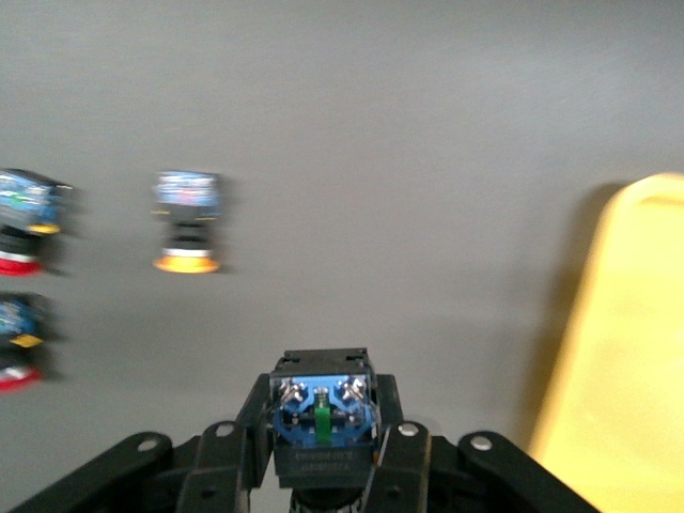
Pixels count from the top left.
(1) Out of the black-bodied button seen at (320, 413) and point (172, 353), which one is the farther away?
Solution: Point (172, 353).
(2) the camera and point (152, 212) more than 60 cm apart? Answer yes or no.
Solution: No.
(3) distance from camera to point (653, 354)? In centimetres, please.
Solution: 38.4 cm.
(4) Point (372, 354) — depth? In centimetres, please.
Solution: 37.5 cm.
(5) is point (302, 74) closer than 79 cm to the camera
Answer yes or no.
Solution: Yes.
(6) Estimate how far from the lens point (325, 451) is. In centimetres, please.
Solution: 12.7 cm.
